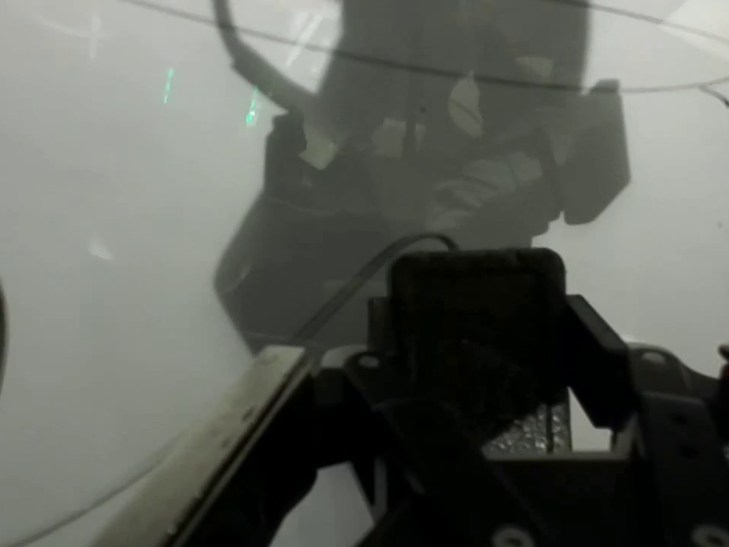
### The spot at pixel 664,447 and the eraser near 478,292: how much farther off is the second one?
2.8 inches

### Depth estimate for the spot at pixel 288,391, please.
4.4 inches

### Give me the range from the camera to the spot at pixel 720,462.
3.3 inches

### What is the depth value of the spot at pixel 467,323?
6.2 inches

### how much farther is the spot at pixel 411,268 compared to the spot at pixel 647,368
1.7 inches

### Estimate how far from the lens the spot at pixel 381,356 is.
4.9 inches

### In three-dimensional space, how far apart are the spot at pixel 381,356 and the eraser near 478,292?
1.9 inches

